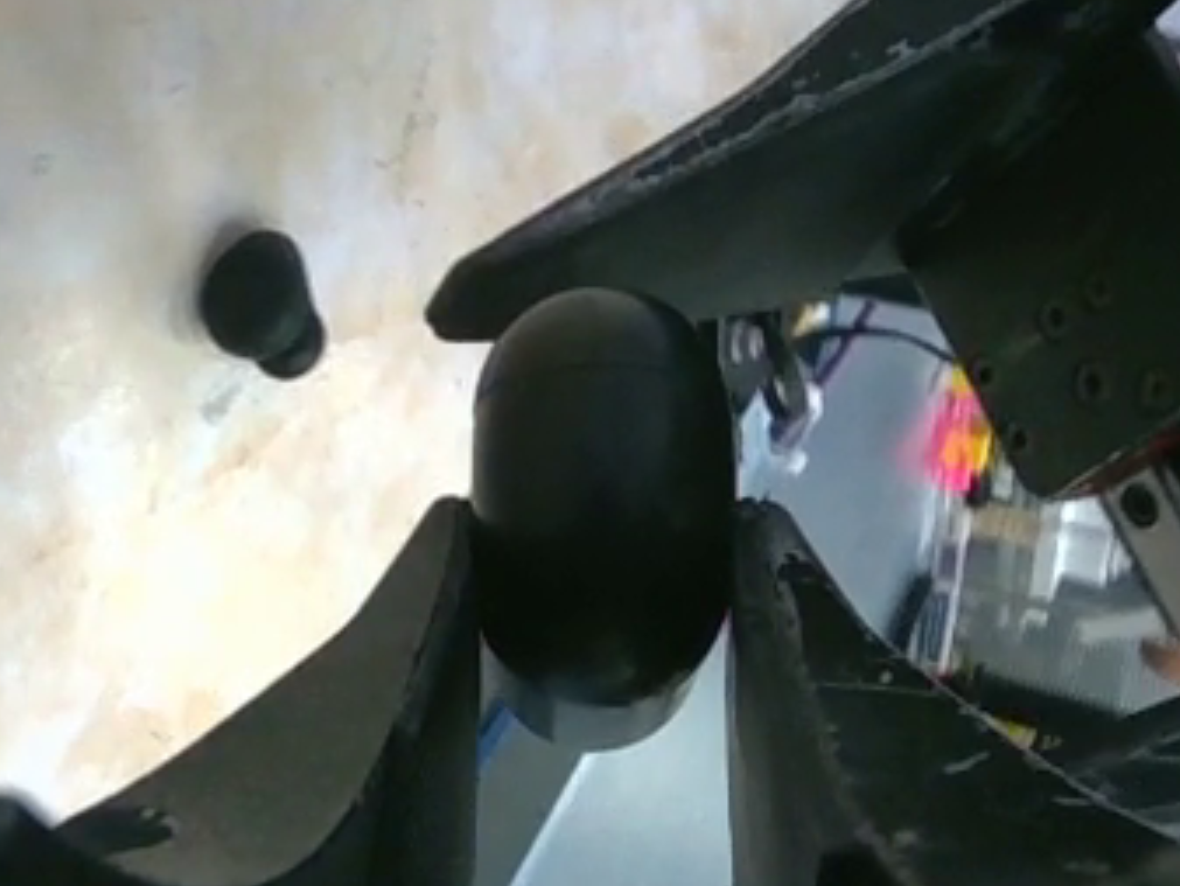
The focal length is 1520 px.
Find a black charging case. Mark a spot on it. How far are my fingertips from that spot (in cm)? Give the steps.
Where the fingertips would meet: pixel (613, 540), depth ≈ 14.9 cm
Black charging case: pixel (600, 457), depth ≈ 12.7 cm
Forward = object depth - fingertip depth = 12.7 - 14.9 = -2.2 cm
Right of the fingertips ≈ -0.1 cm
Down from the fingertips ≈ -1.0 cm
Total distance = √(forward² + right² + down²) = √((-2.2)² + (-0.1)² + (-1.0)²) = 2.4 cm
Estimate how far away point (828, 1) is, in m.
0.537
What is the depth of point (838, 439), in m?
0.682
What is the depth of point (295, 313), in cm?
24.0
